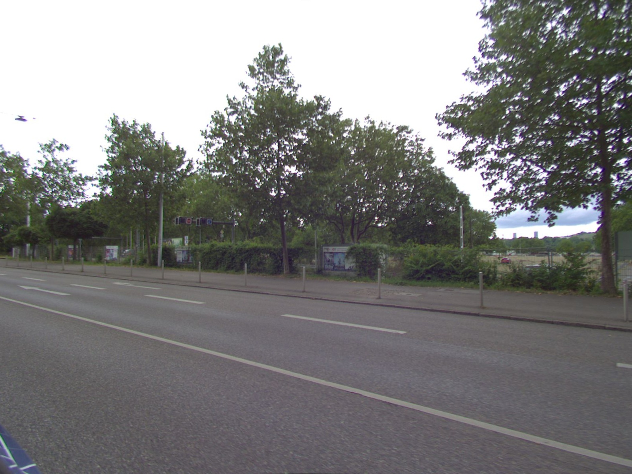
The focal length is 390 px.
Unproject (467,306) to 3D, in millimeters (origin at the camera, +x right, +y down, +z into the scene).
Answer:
(4055, 1818, 10655)

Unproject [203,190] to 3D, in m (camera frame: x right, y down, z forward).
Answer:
(-17.80, -7.15, 61.88)

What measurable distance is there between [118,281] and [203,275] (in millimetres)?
4262

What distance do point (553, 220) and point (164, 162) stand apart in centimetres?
2217

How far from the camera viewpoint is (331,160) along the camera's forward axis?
20.7 meters

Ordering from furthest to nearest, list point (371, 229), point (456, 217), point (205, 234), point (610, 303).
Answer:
point (205, 234) → point (371, 229) → point (456, 217) → point (610, 303)

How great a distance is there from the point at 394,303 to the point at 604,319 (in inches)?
190

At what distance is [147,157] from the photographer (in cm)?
2419

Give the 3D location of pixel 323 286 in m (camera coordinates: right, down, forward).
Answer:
(0.30, 1.89, 15.40)

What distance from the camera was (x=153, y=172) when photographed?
2493 cm

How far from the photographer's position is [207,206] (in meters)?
58.7

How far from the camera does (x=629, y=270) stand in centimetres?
1255

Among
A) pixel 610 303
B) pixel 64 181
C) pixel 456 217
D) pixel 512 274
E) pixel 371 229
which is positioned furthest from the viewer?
pixel 371 229

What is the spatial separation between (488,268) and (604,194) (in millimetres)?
4301

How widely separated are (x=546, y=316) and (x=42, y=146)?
44283 millimetres

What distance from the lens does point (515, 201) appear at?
1524 centimetres

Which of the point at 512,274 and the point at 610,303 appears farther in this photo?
the point at 512,274

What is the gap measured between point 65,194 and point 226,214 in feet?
58.1

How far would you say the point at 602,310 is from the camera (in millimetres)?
9672

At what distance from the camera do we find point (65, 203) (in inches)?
1581

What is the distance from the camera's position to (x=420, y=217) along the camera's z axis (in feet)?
106

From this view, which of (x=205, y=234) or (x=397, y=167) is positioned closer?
(x=397, y=167)

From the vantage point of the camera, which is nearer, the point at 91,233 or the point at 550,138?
the point at 550,138
